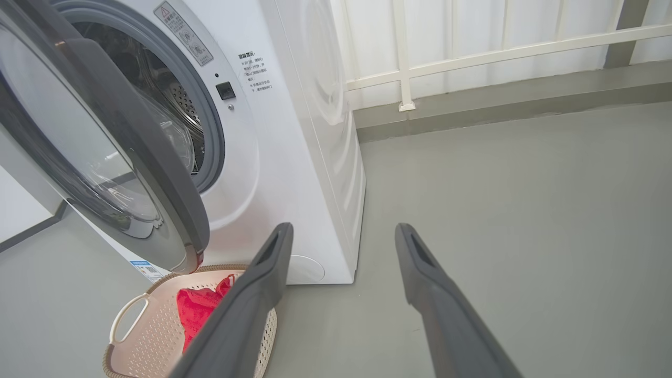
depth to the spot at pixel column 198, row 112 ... 0.367m.
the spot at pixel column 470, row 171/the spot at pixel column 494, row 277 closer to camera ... The spot at pixel column 494, row 277.
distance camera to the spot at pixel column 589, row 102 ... 0.873m.
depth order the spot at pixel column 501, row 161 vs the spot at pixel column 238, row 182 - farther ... The spot at pixel column 501, row 161.
